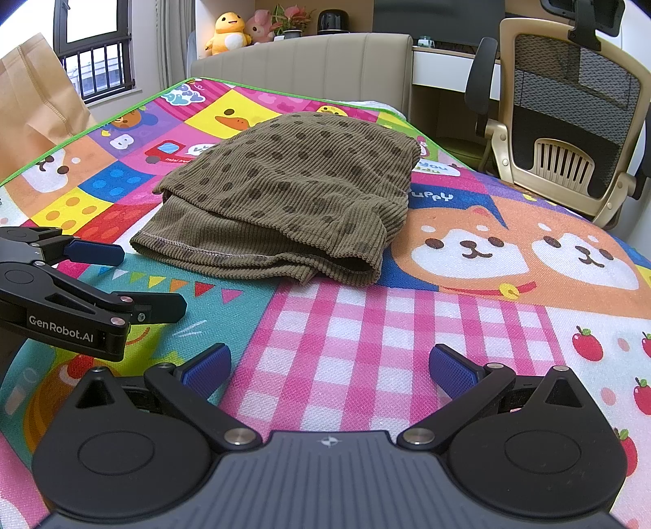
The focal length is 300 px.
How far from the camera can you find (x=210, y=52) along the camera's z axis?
1.480 m

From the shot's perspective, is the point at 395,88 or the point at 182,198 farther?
the point at 395,88

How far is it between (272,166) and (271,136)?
4.3cm

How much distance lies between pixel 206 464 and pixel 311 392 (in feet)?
0.313

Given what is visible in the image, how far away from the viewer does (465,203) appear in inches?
12.06

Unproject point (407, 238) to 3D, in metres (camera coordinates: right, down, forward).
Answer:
(0.064, -0.032, 0.246)

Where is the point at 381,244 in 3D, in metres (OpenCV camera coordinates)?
(0.032, -0.020, 0.190)

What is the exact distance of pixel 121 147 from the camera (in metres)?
0.406

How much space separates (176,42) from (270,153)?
8.798 ft

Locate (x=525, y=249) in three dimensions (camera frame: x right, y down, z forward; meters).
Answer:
(0.180, -0.025, 0.236)

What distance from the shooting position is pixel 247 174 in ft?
0.763

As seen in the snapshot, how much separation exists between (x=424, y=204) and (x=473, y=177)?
6.11 inches

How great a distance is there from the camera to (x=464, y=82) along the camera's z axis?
3.041 ft

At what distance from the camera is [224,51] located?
1.352m

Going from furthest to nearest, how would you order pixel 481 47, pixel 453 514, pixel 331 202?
pixel 481 47, pixel 331 202, pixel 453 514

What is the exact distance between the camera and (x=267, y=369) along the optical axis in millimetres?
147

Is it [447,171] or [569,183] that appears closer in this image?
[447,171]

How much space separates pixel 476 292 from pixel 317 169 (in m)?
0.170

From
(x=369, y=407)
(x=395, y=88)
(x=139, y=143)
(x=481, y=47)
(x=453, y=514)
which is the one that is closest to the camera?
(x=453, y=514)

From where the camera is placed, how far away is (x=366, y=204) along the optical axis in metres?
0.209

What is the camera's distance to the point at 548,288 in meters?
0.194

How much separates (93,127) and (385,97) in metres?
1.078
